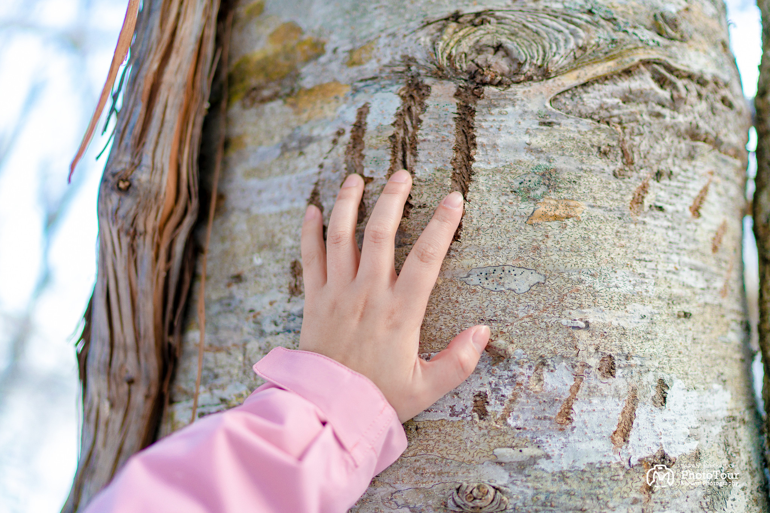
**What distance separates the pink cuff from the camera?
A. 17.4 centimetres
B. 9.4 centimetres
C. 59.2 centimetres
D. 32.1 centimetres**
D.

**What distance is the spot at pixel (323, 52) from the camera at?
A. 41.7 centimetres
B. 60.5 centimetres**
A.

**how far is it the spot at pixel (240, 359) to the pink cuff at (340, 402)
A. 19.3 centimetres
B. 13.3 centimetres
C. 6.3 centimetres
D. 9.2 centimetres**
B.

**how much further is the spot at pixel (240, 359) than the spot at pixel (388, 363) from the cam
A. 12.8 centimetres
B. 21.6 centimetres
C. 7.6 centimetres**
C.

